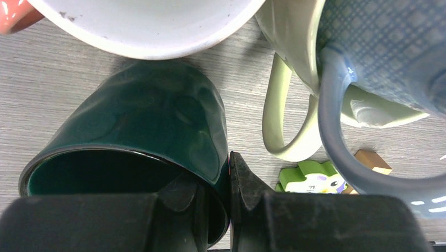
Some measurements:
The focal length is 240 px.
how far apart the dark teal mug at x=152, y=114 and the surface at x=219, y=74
Roughly 8.3 cm.
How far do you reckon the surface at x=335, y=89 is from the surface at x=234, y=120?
About 12.3 cm.
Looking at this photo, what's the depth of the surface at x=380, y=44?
Roughly 6.8 cm from the viewpoint.
